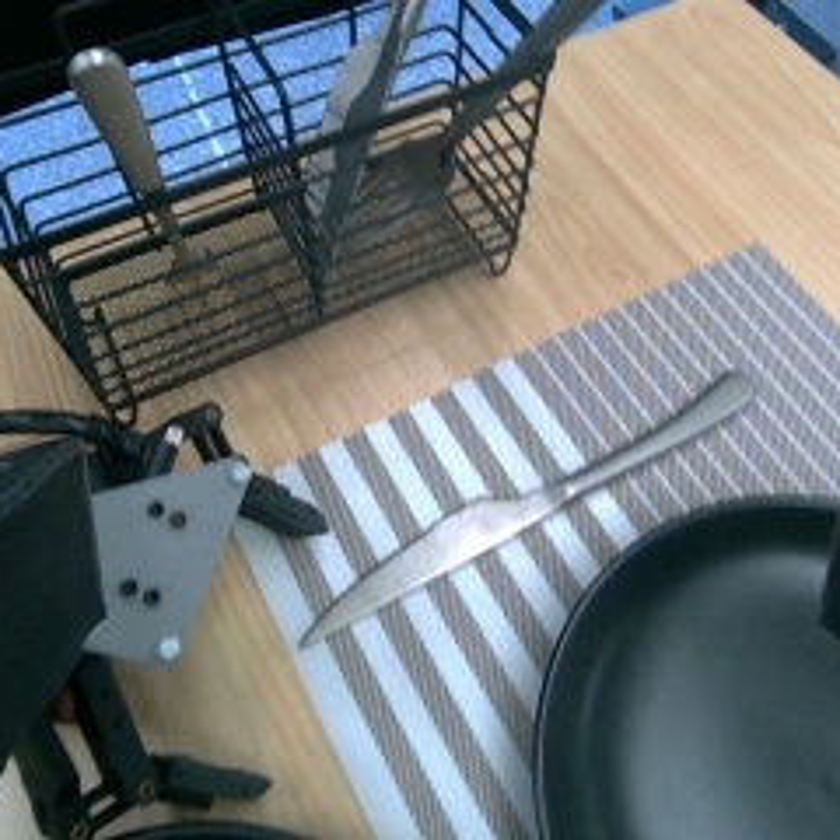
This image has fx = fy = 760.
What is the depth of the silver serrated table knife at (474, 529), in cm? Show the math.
Real size ~ 21.8 cm
Opposite edges: (325, 610), (750, 381)
Size in the image = sqrt((750 - 325)**2 + (610 - 381)**2) = 483 px
Depth = focal length * real size / size in the image = 760 * 21.8 / 483 = 34.3 cm
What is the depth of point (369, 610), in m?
0.305
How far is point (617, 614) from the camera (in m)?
0.287
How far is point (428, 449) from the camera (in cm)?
34.0
